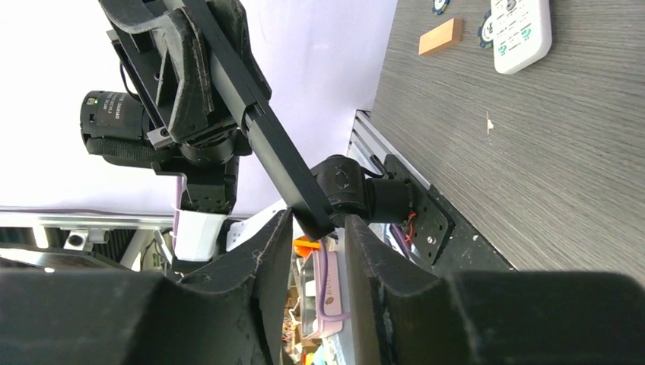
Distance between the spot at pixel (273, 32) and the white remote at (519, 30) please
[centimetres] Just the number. 45.0
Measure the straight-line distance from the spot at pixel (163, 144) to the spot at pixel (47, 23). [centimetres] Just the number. 52.3
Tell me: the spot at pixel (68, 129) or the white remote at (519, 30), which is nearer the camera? white remote at (519, 30)
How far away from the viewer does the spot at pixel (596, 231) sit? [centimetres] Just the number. 22.4
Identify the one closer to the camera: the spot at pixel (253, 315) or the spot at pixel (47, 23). spot at pixel (253, 315)
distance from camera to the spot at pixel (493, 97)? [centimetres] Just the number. 32.6
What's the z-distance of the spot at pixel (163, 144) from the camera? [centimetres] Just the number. 20.1
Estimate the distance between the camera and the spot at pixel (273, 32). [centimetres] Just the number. 60.8
